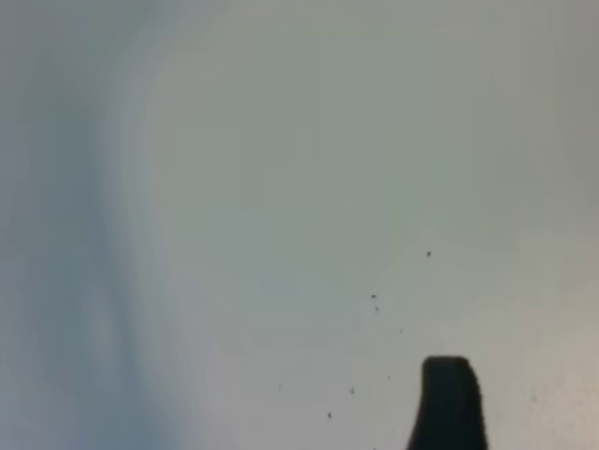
Q: i need the depth for point (290, 152)
(in cm) Round it. Leave out the unit.
A: 22
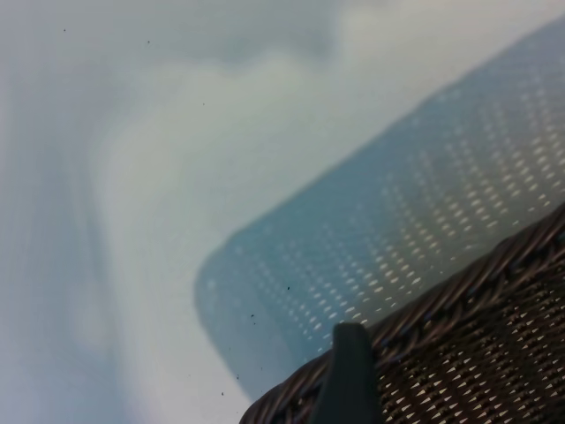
Q: i need the depth for point (387, 73)
(in cm) Round it. Leave out the unit.
A: 19
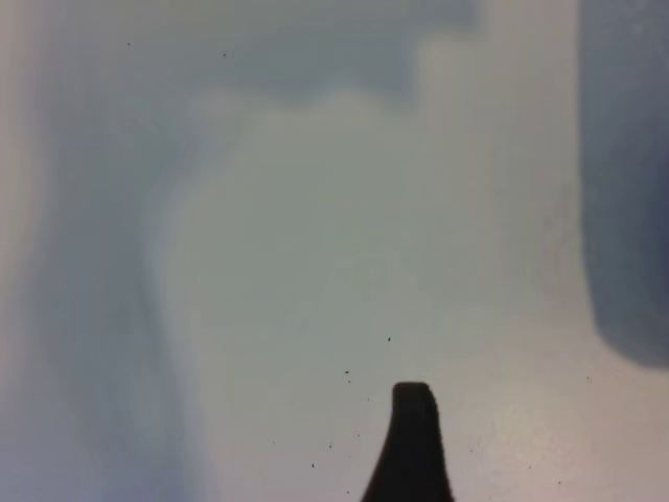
Q: i need the depth for point (582, 185)
(in cm) Round it. Leave out the unit.
A: 19
